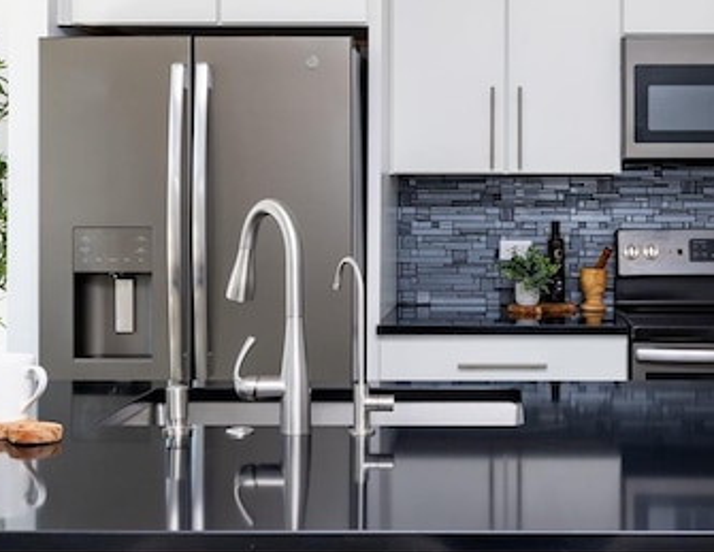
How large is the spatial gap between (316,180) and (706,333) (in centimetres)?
122

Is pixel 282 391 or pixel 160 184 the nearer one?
pixel 282 391

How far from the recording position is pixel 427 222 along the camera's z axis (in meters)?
4.76

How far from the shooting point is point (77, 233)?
12.9 ft

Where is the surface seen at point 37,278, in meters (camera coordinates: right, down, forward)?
(-0.91, 0.01, 4.01)

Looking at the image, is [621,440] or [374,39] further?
[374,39]

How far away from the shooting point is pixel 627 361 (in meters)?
4.05

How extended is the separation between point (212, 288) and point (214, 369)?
0.74 feet

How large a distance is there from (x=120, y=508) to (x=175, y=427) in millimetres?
501

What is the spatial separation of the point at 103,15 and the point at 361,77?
0.79 metres

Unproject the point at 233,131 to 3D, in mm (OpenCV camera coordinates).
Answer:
(-341, -403, 3884)

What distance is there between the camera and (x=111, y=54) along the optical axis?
155 inches

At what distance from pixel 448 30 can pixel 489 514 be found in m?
2.95

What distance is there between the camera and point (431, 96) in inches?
172

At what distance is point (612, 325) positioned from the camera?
13.4 ft

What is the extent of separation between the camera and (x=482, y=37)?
14.3 ft

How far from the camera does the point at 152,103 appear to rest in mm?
3912

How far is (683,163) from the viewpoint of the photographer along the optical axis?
14.6 feet

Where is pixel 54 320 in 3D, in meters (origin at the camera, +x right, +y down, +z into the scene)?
(-0.85, 0.13, 3.95)

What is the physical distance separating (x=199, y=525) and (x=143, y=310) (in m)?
2.42

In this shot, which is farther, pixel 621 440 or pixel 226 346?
pixel 226 346
